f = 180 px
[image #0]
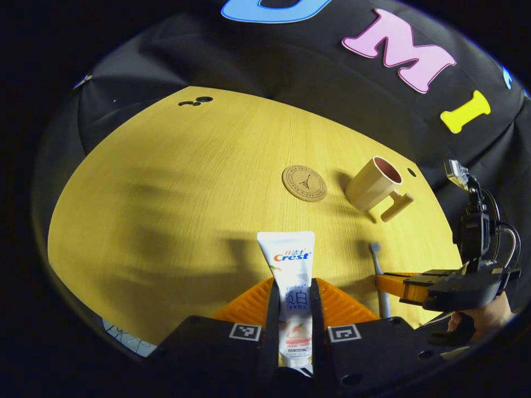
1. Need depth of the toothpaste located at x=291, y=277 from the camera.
12 cm.
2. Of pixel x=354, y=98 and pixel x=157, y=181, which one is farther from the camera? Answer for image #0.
Pixel x=354, y=98.
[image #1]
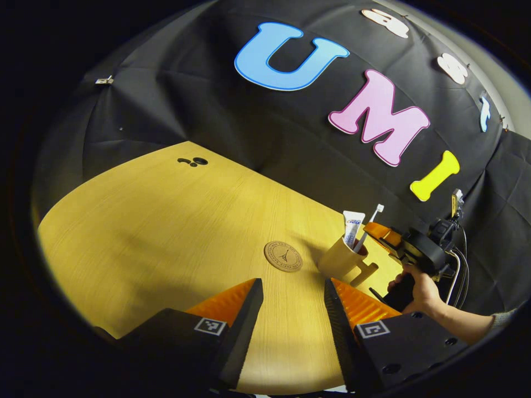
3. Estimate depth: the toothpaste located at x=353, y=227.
33 cm.
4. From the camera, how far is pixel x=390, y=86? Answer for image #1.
38 cm.
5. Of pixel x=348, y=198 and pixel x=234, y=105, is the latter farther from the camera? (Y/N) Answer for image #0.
Y.
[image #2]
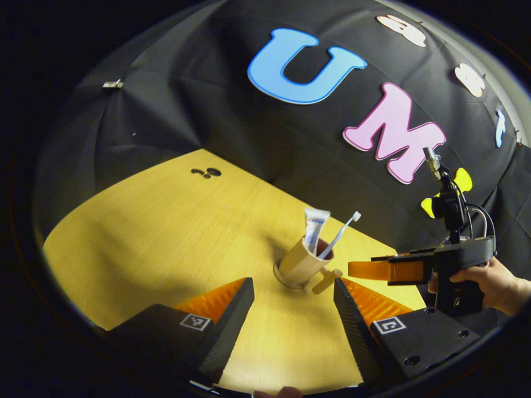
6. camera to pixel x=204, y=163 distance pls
60 cm.
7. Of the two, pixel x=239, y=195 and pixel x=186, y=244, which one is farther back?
Pixel x=239, y=195.
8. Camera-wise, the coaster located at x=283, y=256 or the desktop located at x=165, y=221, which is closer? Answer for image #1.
The desktop.
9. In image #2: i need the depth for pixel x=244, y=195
54 cm.
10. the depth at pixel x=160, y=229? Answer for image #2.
30 cm.
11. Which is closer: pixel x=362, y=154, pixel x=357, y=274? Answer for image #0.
Pixel x=357, y=274.
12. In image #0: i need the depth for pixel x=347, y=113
50 cm.
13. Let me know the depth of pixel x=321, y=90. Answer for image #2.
43 cm.
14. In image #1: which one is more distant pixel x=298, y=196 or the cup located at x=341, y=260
Pixel x=298, y=196.
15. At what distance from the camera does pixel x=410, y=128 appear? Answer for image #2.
41 cm.
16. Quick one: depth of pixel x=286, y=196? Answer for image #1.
62 cm.
